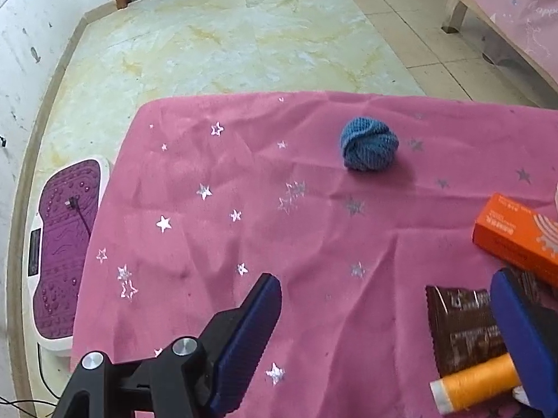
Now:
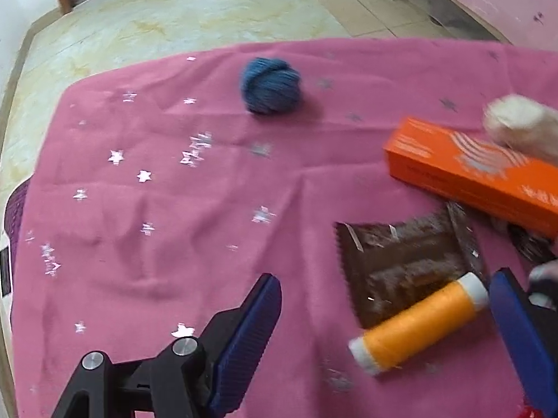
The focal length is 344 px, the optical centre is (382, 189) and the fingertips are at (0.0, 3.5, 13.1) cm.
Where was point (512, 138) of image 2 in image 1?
out of view
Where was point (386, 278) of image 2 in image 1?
[467, 338]
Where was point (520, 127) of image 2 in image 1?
out of view
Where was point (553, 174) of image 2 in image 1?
out of view
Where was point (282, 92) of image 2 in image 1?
[382, 155]
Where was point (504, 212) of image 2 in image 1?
out of view
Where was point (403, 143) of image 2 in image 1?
[493, 219]
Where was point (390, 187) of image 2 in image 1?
[471, 253]
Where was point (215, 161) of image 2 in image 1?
[312, 212]
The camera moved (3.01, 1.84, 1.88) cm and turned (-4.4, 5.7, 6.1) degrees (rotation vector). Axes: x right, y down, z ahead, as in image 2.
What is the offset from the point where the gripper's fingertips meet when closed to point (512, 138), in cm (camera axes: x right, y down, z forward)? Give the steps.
In image 1: out of view, so can't triangulate
Depth by eye ≈ 17.0 cm
Right of the camera ≈ 6.8 cm
Down from the camera ≈ -2.7 cm
Offset = (right, down, depth) - fingertips = (6.8, -2.7, 17.0) - (0.0, 3.5, 13.1) = (6.8, -6.2, 3.9) cm
Would closing now pinch that exact spot? no
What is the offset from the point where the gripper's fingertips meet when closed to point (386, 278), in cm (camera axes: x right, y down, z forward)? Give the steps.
In image 1: (467, 338)
Lens distortion: too large to triangulate
Depth by eye ≈ 13.9 cm
Right of the camera = (x - centre x) × depth / focal length = (386 - 382) × 13.9 / 344 = 0.2 cm
Down from the camera = (y - centre y) × depth / focal length = (278 - 189) × 13.9 / 344 = 3.6 cm
Offset = (right, down, depth) - fingertips = (0.2, 3.6, 13.9) - (0.0, 3.5, 13.1) = (0.2, 0.1, 0.8) cm
Would closing now pinch that exact spot? maybe
